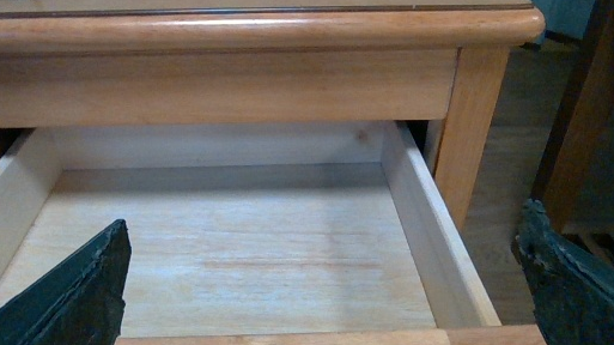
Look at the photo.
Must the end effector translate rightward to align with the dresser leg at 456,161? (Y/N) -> Y
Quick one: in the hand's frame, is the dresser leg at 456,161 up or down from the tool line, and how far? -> down by 0.152 m
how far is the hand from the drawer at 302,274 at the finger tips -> approximately 0.297 m
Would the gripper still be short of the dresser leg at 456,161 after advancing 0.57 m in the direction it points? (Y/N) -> N
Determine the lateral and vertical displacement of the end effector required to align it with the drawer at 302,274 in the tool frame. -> right by 0.012 m, then down by 0.225 m
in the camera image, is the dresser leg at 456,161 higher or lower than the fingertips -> higher
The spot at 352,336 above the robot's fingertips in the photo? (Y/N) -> N
